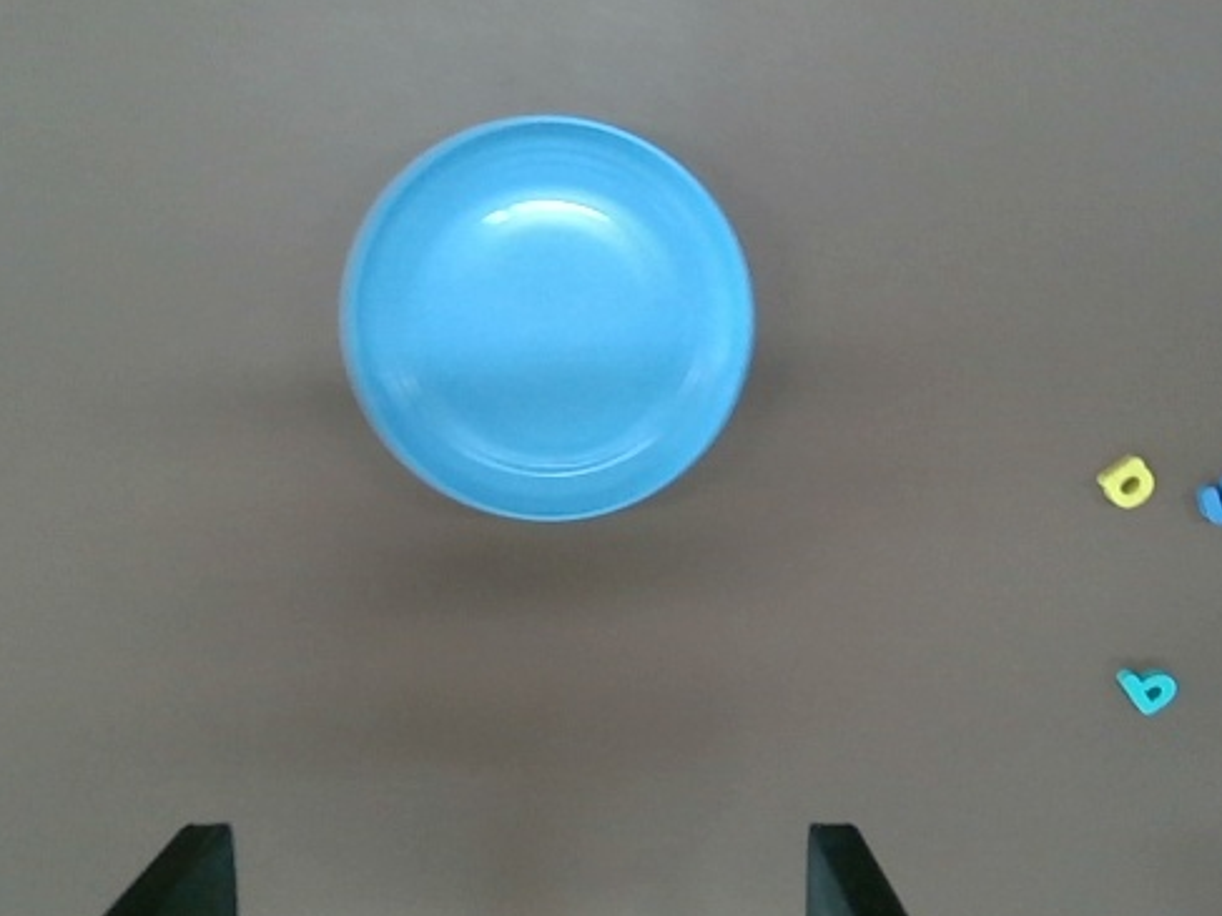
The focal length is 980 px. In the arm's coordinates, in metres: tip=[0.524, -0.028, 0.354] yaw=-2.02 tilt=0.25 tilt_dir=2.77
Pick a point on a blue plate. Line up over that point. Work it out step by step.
Blue plate: pixel (553, 314)
Spot straight below the gripper: (548, 374)
Error right in the image ≈ 0.004 m
Error up in the image ≈ 0.029 m
Image right, in the arm's axes = (cos(yaw), sin(yaw)) = (cos(-2.02), sin(-2.02)) = (-0.434, -0.901)
Image up, in the arm's axes = (-sin(yaw), cos(yaw)) = (0.901, -0.434)
Move = error right × image right + error up × image up = 0.004 × (-0.434, -0.901) + 0.029 × (0.901, -0.434) = (0.024, -0.016) m
New position = tip + move = (0.524, -0.028) + (0.024, -0.016) = (0.548, -0.044) m
Distance to move = √(0.024² + (-0.016)²) = 0.029 m
Lined up before moving (within 0.02 m)? 0.029 ≥ 0.02, so no
